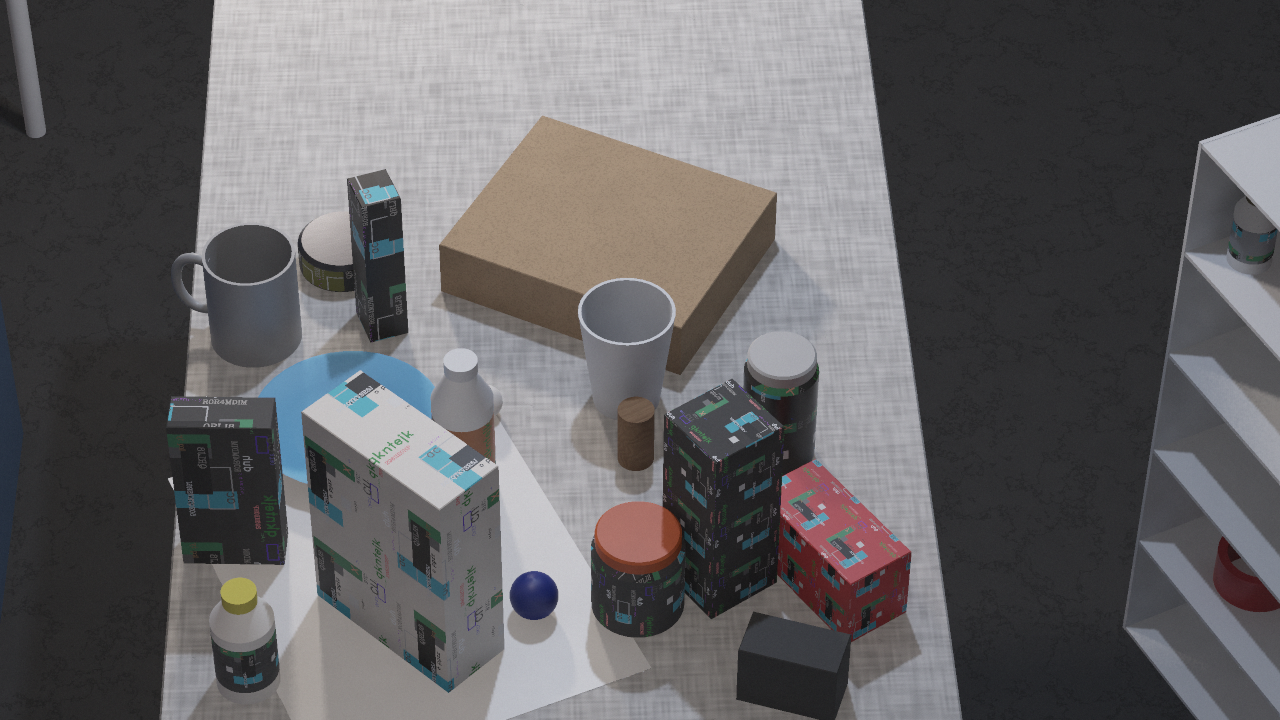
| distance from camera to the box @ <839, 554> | 3.0 meters |
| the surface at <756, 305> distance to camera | 3.3 meters |
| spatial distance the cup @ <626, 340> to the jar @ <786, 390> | 0.2 meters |
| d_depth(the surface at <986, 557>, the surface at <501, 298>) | 1.0 meters |
